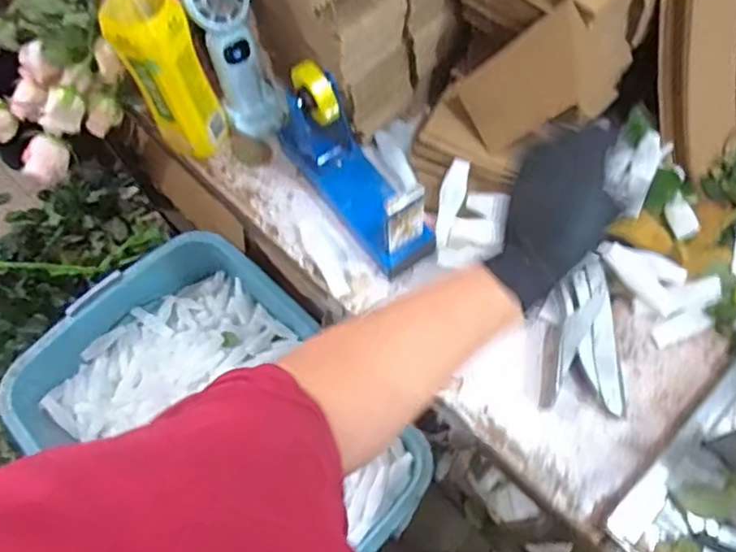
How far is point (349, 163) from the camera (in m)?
0.574
